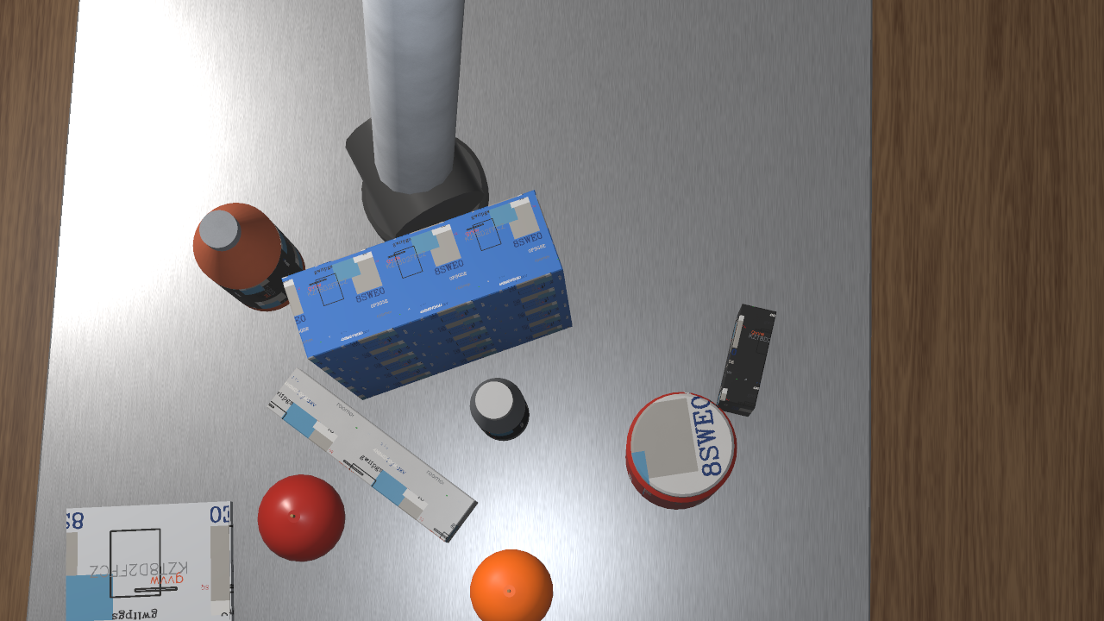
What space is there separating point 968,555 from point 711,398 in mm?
855

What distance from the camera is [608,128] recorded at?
1.494 meters

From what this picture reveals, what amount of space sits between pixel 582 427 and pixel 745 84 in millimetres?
339

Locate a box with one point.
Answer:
[746, 360]

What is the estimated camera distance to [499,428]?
4.480ft

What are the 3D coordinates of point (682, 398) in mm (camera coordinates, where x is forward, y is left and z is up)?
(1309, -102, -69)

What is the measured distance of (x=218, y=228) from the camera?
130.0 cm

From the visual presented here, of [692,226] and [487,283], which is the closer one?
[487,283]

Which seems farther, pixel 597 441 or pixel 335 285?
pixel 597 441

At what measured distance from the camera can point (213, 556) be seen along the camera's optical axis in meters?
1.433

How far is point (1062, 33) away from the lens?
7.470 feet

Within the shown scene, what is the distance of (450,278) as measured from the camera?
1.206 m

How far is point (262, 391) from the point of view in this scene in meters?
1.466

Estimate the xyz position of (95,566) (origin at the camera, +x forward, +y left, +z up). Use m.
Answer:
(1.436, 0.391, -0.219)

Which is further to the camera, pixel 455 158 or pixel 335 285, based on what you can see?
pixel 455 158

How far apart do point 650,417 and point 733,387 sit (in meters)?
0.104

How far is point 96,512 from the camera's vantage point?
4.735 ft

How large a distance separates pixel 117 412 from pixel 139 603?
0.167 m
